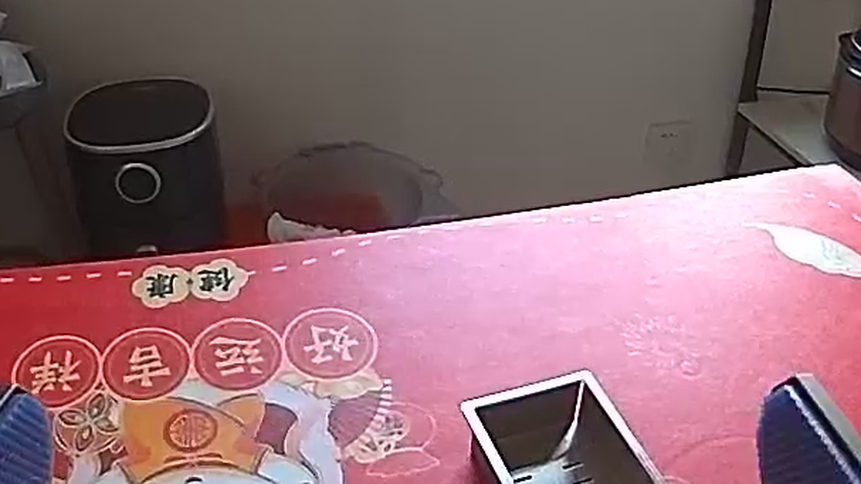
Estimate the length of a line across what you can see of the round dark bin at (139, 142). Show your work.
Physical size ≈ 22.5 cm
Edge pixels: (72, 176), (219, 158)
Size in the image = √((219 − 72)² + (176 − 158)²) = 148 px
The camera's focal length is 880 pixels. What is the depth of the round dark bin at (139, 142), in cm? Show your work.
Depth = focal length × physical size / size in the image = 880 × 22.5 / 148 = 133.8 cm
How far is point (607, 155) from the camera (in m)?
1.73
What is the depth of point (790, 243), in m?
0.78
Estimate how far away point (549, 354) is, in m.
0.66
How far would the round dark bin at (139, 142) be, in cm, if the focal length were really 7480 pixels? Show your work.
Depth = focal length × physical size / size in the image = 7480 × 22.5 / 148 = 1137.2 cm
